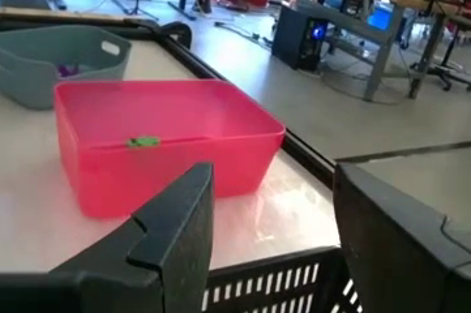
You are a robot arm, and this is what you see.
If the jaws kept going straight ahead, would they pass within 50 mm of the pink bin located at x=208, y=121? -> no
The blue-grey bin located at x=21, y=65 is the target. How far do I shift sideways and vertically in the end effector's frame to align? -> left 245 mm; down 49 mm
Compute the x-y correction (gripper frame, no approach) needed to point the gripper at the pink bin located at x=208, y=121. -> left 52 mm; down 114 mm
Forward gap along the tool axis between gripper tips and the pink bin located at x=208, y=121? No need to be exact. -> 346 mm
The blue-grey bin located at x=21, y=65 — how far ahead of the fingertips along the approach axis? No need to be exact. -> 339 mm
